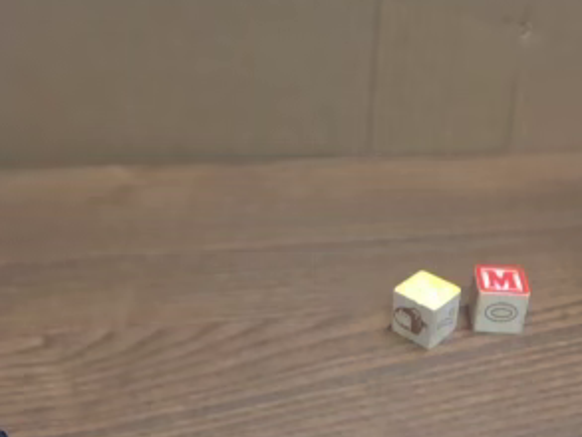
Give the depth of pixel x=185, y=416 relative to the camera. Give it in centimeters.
Around 33.3 cm.
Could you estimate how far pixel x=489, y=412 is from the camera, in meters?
It's roughly 0.331 m from the lens.
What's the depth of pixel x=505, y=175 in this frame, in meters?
Around 0.595 m.
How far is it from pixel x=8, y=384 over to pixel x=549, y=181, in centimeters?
47.1 cm or so.
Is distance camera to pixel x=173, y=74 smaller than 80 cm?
yes
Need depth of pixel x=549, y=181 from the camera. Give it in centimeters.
Roughly 58.6 cm.
